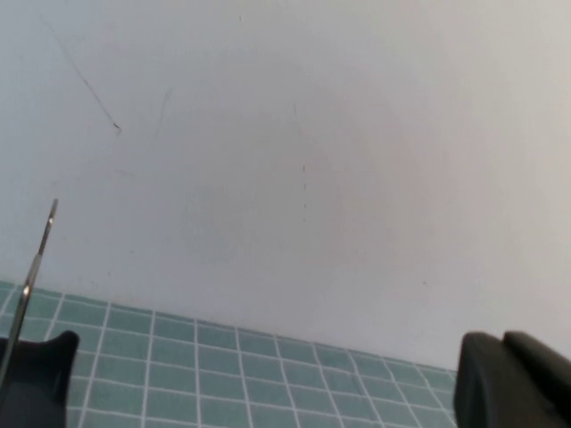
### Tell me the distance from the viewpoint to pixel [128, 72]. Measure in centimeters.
53.7 centimeters

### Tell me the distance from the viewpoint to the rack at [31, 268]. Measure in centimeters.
58.0 centimeters

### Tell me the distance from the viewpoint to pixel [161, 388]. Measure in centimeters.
51.0 centimeters

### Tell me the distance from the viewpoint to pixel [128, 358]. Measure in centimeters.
53.1 centimeters

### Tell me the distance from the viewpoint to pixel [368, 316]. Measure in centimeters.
70.0 centimeters

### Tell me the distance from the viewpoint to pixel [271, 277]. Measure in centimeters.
65.2 centimeters

